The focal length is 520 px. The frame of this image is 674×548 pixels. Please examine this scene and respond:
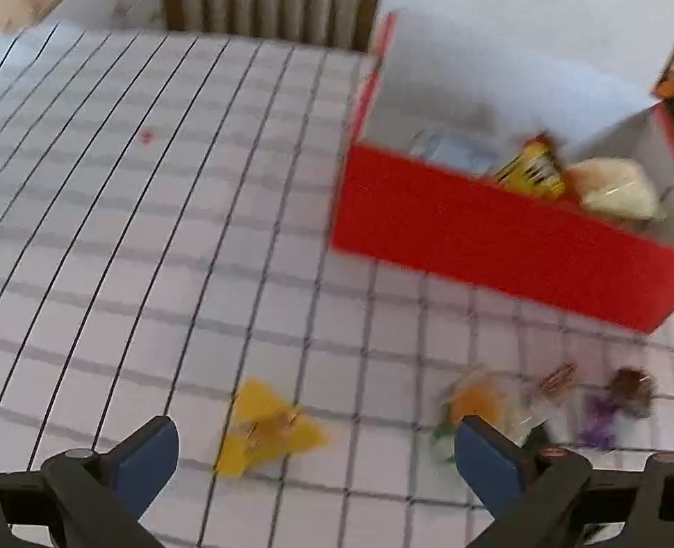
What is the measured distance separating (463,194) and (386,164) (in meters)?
0.050

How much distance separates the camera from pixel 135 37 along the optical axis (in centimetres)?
54.1

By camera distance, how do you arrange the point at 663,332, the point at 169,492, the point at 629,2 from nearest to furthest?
the point at 169,492 < the point at 663,332 < the point at 629,2

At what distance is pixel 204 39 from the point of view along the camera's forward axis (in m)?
0.549

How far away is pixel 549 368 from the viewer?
34.5cm

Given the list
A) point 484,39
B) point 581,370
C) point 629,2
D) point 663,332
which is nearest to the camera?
point 581,370

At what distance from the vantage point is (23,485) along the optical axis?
0.076 m

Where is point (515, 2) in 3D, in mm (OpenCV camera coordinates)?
(420, -637, 1047)

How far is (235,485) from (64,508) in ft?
0.708

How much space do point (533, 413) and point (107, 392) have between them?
0.275 meters

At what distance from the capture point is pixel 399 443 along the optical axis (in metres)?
0.299

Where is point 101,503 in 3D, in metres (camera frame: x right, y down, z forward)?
(-0.038, 0.037, 0.072)

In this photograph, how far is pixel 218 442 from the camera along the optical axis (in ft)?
0.931

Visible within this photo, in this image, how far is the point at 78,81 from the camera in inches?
18.90

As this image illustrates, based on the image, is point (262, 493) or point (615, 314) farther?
point (615, 314)

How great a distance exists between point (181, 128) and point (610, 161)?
0.376 metres

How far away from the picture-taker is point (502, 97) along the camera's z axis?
46.2cm

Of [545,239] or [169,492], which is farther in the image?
[545,239]

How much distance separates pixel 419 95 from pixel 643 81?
107.5 cm

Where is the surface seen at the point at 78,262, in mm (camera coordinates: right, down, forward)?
(-187, -10, 345)

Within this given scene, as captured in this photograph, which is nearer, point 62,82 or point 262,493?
point 262,493

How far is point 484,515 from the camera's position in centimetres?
27.6

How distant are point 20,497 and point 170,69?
1.693 feet
